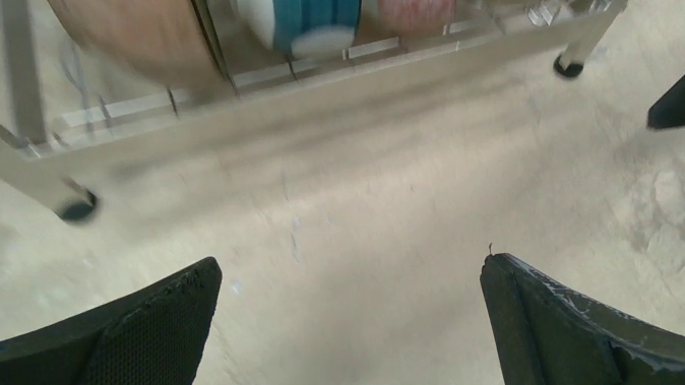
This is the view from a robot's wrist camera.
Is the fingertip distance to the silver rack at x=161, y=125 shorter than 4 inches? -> no
